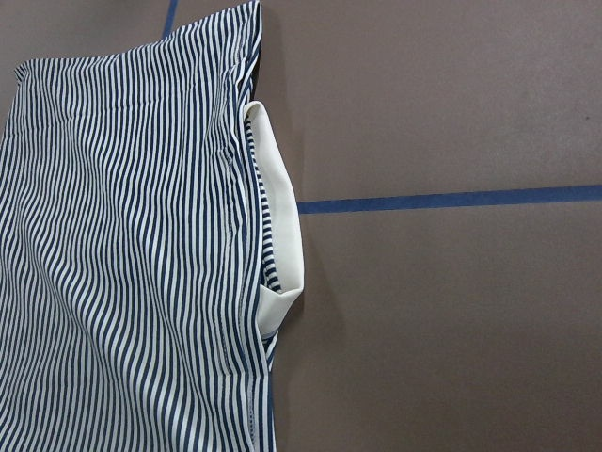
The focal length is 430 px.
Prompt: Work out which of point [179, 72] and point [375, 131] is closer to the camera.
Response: Point [375, 131].

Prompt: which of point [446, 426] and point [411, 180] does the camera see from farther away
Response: Point [411, 180].

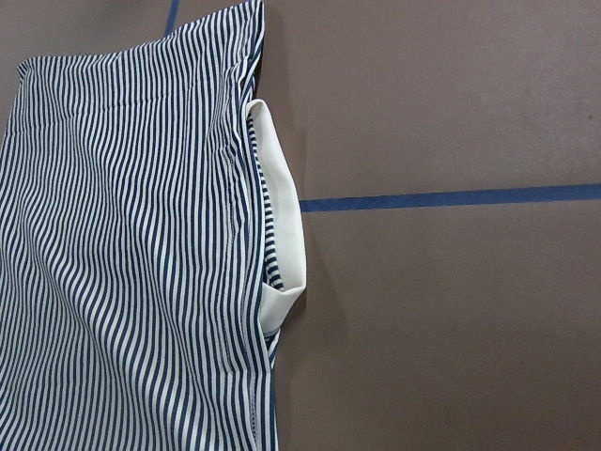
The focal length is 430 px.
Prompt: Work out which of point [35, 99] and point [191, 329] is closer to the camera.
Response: Point [191, 329].

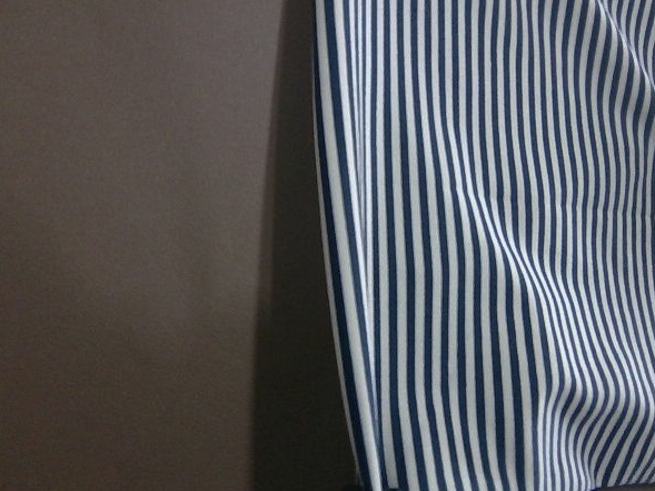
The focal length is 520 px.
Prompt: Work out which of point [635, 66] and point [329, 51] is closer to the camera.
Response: Point [329, 51].

